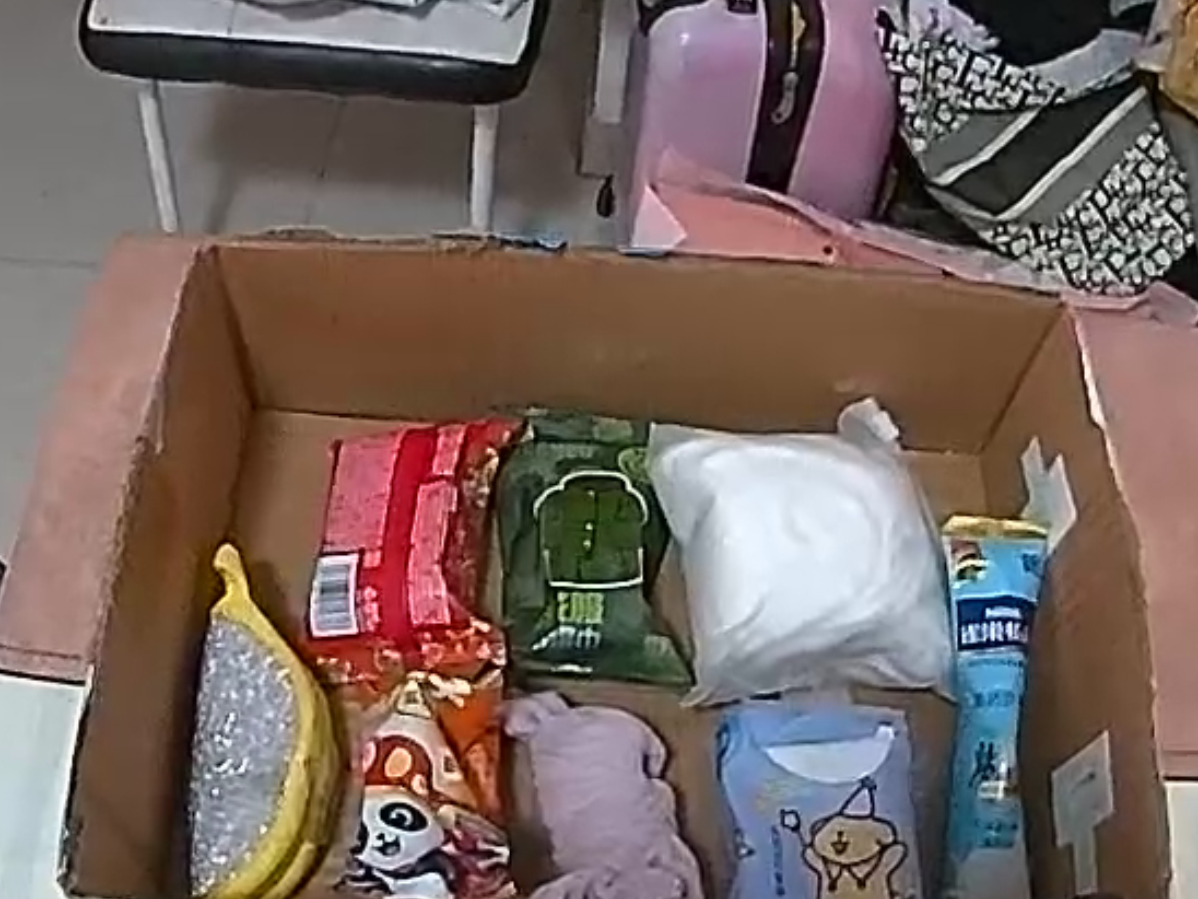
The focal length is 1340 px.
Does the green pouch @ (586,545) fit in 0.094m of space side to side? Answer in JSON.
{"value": true}

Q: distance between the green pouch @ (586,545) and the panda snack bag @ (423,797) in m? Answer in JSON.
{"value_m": 0.119}

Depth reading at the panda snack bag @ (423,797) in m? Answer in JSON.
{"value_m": 0.417}

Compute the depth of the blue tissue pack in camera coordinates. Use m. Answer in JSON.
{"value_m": 0.428}

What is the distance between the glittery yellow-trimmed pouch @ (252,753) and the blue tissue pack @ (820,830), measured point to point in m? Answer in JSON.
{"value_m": 0.192}

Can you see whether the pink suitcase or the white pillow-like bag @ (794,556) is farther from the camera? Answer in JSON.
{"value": "pink suitcase"}

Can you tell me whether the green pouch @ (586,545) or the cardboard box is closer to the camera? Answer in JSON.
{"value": "cardboard box"}

